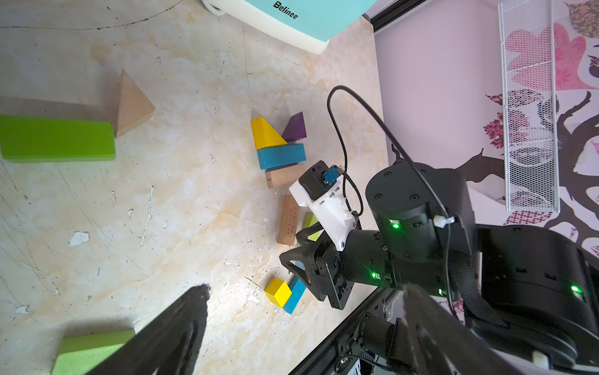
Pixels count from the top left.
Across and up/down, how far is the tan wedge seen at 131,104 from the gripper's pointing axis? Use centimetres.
Move the gripper 16.0 centimetres to the left and 5.9 centimetres up.
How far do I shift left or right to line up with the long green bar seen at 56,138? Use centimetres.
I'd say 19.0 centimetres to the left.
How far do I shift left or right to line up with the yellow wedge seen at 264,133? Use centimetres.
I'd say 5.3 centimetres to the left.
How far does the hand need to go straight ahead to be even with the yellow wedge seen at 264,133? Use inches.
The yellow wedge seen at 264,133 is 9.3 inches ahead.
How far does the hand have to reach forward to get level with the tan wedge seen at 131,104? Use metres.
0.143 metres forward.
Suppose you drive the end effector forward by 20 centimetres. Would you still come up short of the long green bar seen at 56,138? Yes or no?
No.
